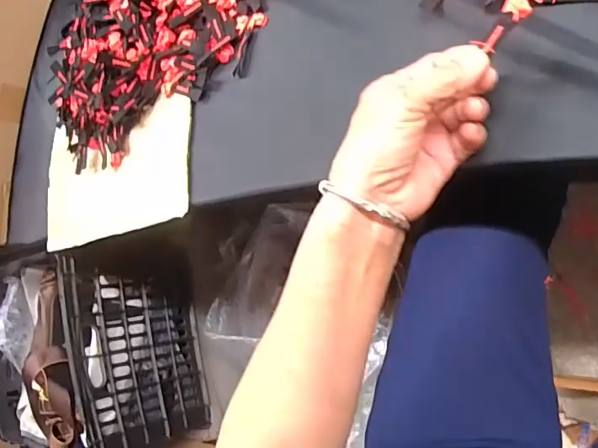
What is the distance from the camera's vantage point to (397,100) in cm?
28.2

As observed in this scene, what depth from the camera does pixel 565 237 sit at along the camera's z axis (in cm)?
94.5

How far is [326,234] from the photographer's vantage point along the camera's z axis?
299 mm

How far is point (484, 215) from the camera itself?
1.588 feet

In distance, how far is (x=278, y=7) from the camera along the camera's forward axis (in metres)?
0.46

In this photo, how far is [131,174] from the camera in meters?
0.54

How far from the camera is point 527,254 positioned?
425 mm

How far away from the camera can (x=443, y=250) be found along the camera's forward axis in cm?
44.9

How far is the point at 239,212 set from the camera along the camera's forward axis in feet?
3.12

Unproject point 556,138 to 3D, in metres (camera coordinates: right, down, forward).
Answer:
(0.161, -0.059, 0.302)
